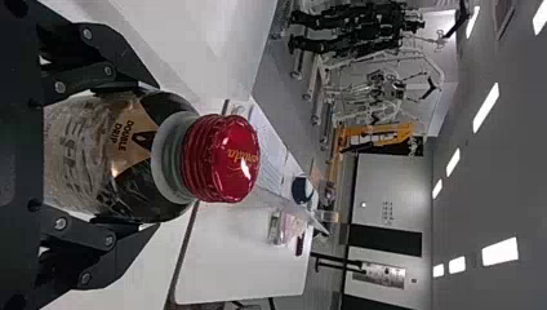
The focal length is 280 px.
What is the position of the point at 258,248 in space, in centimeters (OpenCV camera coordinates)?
(-6.5, 33.2, 98.2)

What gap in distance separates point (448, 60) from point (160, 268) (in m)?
6.927

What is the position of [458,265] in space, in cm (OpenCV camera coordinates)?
(357.8, 220.0, 547.7)

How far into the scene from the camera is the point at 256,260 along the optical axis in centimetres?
96.4

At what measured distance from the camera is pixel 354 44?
117.61 inches

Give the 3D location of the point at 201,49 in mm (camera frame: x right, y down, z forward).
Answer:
(-93, -128, 343)

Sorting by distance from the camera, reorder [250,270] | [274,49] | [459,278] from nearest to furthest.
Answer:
[250,270], [274,49], [459,278]

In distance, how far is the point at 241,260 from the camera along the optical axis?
2.854 feet

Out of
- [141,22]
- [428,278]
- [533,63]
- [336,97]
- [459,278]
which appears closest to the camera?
[141,22]

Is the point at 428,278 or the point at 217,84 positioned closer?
the point at 217,84

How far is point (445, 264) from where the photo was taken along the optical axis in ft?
21.077

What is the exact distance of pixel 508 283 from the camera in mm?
3588

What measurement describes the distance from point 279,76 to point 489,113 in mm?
3862

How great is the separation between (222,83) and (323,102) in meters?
4.395

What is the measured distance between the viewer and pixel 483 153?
4.767 m

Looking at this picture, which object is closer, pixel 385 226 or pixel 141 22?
pixel 141 22

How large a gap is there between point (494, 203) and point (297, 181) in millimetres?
4341

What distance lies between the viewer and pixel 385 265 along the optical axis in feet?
25.837

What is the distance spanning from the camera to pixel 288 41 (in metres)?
3.137

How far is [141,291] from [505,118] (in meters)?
5.119

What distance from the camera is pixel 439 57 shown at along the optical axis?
5.883m

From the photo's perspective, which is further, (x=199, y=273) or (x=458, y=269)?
(x=458, y=269)

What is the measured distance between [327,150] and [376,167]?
3881 millimetres
